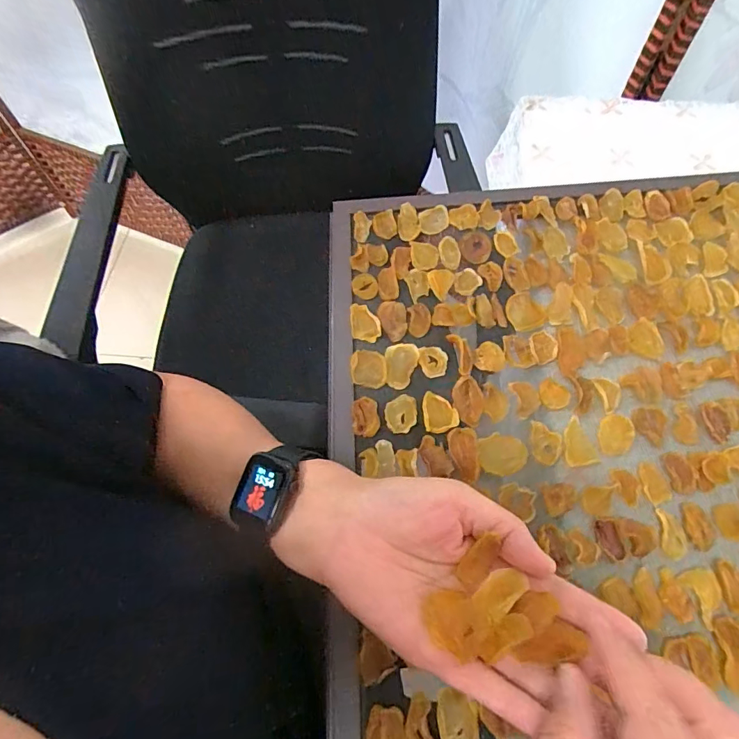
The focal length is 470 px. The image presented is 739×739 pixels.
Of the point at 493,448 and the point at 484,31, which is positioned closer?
the point at 493,448

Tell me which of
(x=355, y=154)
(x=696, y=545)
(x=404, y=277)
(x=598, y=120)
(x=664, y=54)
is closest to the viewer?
(x=696, y=545)

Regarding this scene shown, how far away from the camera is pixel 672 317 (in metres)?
0.389

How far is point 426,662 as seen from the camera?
23.0cm

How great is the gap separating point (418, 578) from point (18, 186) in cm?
153.4

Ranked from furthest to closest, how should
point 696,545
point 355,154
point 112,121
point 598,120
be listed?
1. point 112,121
2. point 355,154
3. point 598,120
4. point 696,545

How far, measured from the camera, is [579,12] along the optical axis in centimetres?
66.4

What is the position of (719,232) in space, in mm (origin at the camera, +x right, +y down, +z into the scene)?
(312, -122, 419)

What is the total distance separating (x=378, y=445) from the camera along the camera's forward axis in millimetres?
346

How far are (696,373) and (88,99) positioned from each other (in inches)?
46.65

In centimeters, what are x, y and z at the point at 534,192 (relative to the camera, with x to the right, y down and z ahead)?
(15.8, -17.0, 45.1)

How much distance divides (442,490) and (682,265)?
12.54 inches

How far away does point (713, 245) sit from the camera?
0.414 metres

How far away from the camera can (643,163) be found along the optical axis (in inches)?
19.68

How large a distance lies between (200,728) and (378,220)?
0.418m

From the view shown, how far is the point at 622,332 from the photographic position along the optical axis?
1.264 ft

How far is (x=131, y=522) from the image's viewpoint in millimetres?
320

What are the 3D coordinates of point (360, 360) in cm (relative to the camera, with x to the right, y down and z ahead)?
(-0.7, -0.7, 37.3)

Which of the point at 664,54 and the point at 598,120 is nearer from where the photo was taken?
the point at 598,120

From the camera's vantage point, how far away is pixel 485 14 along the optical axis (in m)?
0.720

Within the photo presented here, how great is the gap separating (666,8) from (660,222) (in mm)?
326

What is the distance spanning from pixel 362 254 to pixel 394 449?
183 millimetres

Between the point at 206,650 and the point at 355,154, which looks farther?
the point at 355,154
